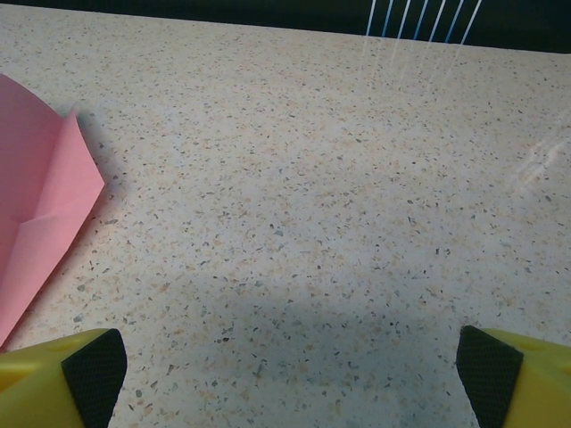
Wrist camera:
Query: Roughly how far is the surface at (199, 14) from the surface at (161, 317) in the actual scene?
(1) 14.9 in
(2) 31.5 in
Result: (1) 14.9 in
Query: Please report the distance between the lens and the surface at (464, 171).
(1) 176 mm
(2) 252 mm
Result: (2) 252 mm
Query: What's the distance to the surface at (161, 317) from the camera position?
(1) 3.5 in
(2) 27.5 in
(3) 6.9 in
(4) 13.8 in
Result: (3) 6.9 in
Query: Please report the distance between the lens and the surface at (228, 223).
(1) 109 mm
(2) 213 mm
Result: (2) 213 mm
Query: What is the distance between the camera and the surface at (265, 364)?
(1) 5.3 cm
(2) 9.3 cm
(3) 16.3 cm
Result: (3) 16.3 cm
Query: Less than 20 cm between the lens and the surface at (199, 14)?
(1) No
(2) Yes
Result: (1) No
